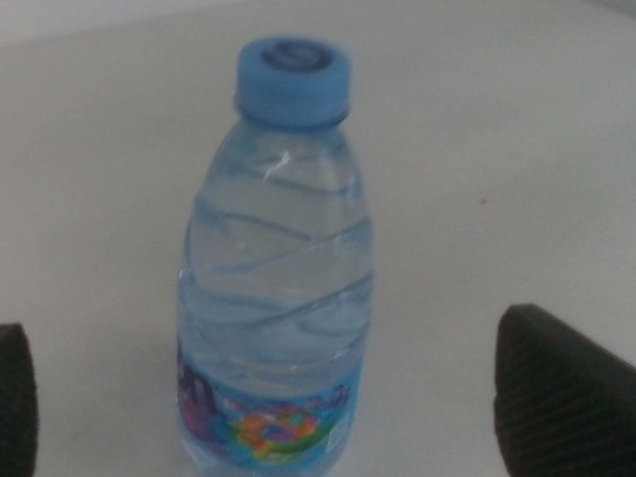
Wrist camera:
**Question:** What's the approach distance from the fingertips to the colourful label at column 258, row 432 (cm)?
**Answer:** approx. 9.6 centimetres

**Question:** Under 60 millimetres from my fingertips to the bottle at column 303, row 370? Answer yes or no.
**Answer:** no

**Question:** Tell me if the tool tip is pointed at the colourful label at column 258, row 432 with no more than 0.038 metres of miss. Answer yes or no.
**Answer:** no

